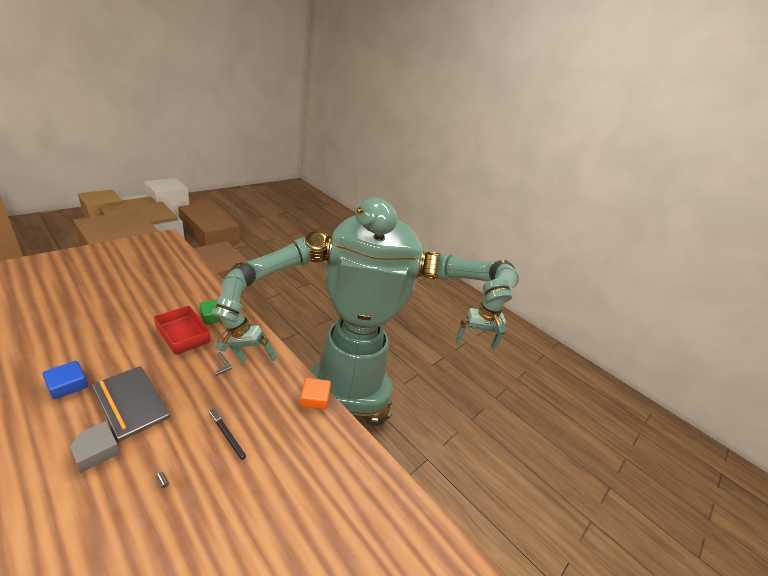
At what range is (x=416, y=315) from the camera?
10.388ft

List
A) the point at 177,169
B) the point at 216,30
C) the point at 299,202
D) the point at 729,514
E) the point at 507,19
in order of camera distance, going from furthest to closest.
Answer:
the point at 299,202 > the point at 177,169 > the point at 216,30 > the point at 507,19 > the point at 729,514

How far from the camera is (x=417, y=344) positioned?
288.4 centimetres

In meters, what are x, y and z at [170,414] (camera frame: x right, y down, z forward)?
(-0.645, 0.382, 1.203)

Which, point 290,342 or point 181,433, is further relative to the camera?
point 290,342

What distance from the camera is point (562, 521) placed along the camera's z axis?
6.522 ft

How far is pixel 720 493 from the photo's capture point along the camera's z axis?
2.295 m

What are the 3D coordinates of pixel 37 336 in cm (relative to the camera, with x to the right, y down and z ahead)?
(-117.6, 16.5, 135.2)

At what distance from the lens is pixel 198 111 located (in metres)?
3.876

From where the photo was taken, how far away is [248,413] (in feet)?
4.114

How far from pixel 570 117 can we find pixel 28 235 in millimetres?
4128

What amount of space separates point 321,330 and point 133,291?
1364mm

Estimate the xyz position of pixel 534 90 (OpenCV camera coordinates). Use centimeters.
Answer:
(105.8, -138.8, 280.1)

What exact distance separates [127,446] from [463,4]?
3432 mm

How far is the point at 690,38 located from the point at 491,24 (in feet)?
4.155

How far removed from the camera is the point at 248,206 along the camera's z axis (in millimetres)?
4200

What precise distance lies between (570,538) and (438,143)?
296.0cm

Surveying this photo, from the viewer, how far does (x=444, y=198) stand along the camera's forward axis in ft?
11.860

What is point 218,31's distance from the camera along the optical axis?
364.5cm

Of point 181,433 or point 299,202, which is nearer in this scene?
point 181,433

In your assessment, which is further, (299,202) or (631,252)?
(299,202)

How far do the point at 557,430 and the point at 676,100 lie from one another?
2.049 m

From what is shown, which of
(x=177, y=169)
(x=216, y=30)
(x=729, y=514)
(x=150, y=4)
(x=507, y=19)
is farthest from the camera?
(x=177, y=169)
